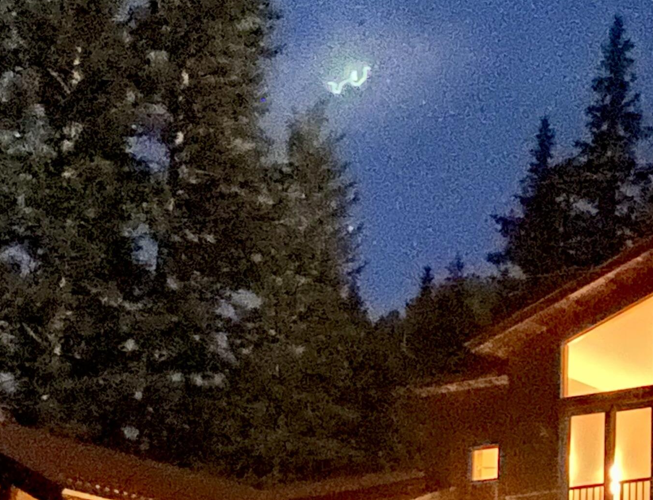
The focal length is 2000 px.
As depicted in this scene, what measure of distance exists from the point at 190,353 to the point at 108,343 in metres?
1.99

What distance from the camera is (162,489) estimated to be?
32.8 m

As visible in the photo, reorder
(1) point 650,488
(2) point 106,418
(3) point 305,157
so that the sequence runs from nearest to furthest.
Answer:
1. (1) point 650,488
2. (2) point 106,418
3. (3) point 305,157

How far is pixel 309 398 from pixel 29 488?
18.8 meters

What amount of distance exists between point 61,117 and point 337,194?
10.6 meters

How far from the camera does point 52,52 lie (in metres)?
49.9

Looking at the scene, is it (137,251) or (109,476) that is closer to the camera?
(109,476)

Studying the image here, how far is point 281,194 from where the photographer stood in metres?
52.0

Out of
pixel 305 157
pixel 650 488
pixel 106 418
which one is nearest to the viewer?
pixel 650 488

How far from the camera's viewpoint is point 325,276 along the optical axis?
176ft

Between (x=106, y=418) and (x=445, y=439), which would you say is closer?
(x=445, y=439)

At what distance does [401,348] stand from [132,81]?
418 inches

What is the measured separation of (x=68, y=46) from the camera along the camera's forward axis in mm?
49989

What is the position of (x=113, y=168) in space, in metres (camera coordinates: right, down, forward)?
(-5.15, -1.98, 48.29)

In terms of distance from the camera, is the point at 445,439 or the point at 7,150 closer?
the point at 445,439

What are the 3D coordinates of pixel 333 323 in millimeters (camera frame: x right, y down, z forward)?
(181, 1893, 51279)

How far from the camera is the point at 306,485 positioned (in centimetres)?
3553

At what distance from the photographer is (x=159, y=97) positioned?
5048 cm

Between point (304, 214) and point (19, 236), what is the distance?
10.2 m

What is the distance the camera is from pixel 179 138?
165 feet

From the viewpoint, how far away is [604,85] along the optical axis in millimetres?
57800

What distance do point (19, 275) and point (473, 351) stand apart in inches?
743

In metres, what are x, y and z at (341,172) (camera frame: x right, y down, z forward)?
(0.43, -2.25, 57.85)
